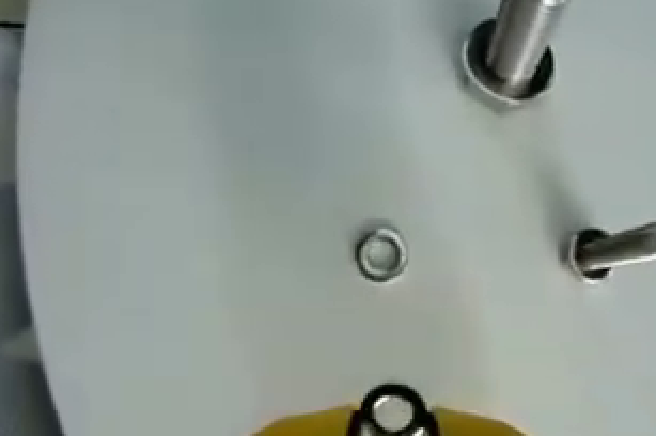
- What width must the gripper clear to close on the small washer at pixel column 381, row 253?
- 0.7 inches
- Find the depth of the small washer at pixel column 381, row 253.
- 6.4 inches
